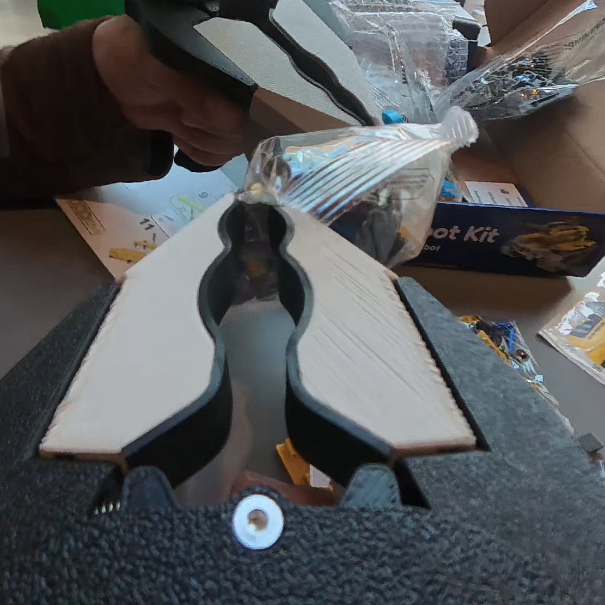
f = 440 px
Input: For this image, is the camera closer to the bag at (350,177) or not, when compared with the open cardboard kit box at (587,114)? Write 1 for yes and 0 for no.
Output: 1
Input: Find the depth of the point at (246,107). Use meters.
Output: It's about 0.167 m away.
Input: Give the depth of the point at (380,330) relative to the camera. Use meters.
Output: The depth is 0.087 m.
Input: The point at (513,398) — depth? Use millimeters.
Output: Roughly 78 mm.
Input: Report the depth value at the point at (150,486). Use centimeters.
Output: Roughly 6.0 cm.
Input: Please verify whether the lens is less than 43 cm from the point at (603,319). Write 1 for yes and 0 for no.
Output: 1
